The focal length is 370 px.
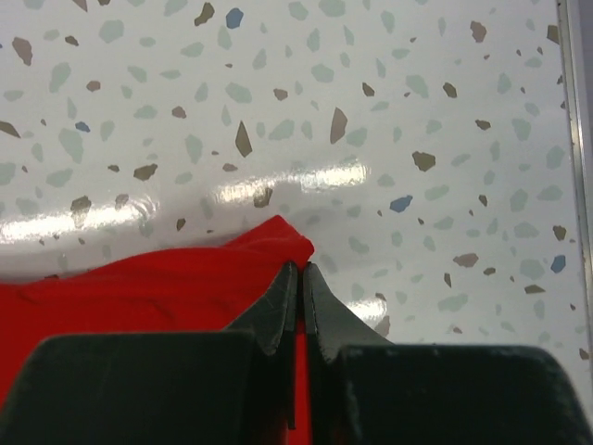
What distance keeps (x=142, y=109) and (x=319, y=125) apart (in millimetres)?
135

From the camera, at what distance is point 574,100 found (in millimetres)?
298

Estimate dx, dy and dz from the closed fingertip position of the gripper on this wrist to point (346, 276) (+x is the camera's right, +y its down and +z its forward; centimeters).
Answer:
(3.6, 2.1, 14.4)

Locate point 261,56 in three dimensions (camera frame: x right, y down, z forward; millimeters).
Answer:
(-32, -130, 275)

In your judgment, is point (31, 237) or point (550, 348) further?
point (550, 348)

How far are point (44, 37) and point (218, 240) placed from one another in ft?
0.64

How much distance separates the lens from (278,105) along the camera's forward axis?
27.9 cm

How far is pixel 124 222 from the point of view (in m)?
0.28

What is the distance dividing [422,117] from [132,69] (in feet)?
0.73

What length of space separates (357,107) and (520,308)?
0.21 m

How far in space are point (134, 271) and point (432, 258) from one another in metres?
0.23

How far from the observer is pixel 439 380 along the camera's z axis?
31 millimetres

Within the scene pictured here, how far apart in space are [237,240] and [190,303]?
0.196ft

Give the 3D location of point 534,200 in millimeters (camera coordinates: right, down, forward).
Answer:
(189, -23, 297)

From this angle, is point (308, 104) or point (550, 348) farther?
point (550, 348)

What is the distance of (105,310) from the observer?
27.8cm

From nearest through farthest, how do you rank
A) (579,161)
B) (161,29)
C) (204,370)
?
(204,370) → (161,29) → (579,161)

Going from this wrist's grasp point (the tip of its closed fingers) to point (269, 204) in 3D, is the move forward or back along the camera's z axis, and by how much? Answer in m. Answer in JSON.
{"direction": "forward", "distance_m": 0.136}

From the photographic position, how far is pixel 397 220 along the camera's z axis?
292mm

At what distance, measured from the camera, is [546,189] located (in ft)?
0.97

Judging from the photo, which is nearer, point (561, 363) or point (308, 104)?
point (308, 104)

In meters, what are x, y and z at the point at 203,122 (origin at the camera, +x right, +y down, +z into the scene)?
(-0.077, -0.080, 0.277)

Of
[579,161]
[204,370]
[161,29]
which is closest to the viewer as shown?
[204,370]

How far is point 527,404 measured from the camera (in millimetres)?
30

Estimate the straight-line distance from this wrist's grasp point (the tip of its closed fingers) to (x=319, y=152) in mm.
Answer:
155

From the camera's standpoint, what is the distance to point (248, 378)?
4.0 centimetres

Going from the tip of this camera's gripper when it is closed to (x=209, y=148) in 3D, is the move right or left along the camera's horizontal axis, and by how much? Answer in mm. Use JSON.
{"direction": "left", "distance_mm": 71}
